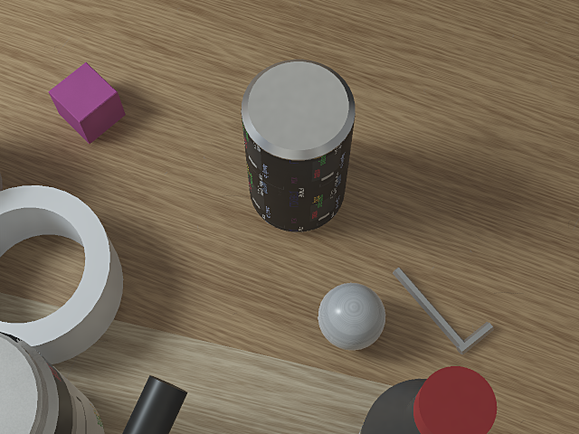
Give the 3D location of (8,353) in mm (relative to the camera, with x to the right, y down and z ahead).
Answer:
(-136, 66, 444)

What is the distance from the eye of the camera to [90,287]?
56.1cm

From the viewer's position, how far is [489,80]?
67.2 cm

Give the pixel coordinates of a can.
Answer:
[298, 143]

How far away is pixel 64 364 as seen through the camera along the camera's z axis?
23.30 inches

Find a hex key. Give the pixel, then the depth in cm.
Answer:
(440,319), 59.8 cm

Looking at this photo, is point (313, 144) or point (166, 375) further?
point (166, 375)

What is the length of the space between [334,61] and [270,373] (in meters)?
0.238

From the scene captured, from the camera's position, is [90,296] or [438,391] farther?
[90,296]

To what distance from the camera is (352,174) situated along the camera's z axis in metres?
0.643

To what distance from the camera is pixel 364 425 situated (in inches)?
17.33

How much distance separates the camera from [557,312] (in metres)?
0.605

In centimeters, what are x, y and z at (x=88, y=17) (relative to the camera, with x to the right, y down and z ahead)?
(-15.2, -15.1, 69.3)

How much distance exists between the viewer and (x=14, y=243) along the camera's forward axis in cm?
62.2

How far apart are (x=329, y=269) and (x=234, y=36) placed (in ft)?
0.645

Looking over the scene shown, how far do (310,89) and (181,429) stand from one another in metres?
0.228

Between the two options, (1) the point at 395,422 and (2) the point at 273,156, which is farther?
(2) the point at 273,156

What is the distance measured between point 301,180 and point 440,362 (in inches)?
6.10

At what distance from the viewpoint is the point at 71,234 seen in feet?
2.010
